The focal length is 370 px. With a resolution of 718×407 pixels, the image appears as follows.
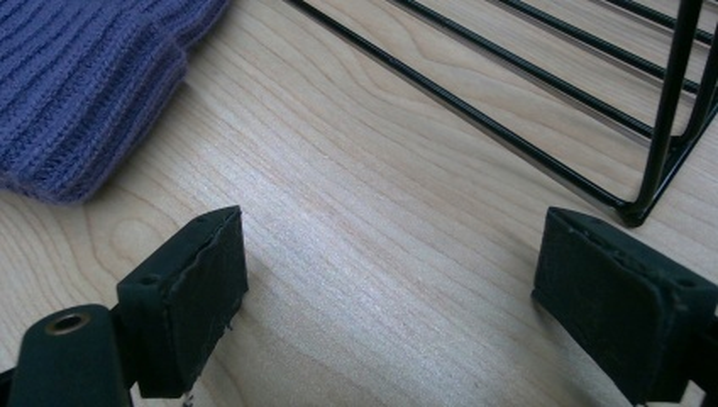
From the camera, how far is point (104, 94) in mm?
106

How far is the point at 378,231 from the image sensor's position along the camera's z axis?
0.108 meters

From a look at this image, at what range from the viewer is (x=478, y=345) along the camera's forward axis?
9.3 cm

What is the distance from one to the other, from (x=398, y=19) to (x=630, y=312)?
136 millimetres

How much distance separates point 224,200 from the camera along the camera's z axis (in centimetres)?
11.4

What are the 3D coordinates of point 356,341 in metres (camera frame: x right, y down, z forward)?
(0.000, 0.035, 0.094)

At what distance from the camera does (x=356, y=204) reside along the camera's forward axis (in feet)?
0.369

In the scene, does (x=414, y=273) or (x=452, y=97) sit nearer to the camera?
(x=414, y=273)

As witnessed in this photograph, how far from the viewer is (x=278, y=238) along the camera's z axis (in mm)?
107

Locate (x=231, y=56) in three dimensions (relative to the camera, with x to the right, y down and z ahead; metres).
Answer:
(-0.050, -0.058, 0.145)

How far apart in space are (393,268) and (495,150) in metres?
0.054

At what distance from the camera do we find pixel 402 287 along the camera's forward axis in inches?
3.94

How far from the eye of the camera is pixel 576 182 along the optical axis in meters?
0.114

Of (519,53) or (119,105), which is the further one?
(519,53)

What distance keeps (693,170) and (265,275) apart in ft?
0.449

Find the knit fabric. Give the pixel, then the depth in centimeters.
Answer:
[87, 77], 10.5 centimeters

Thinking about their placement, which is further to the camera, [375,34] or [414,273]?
[375,34]

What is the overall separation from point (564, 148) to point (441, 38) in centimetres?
6.6
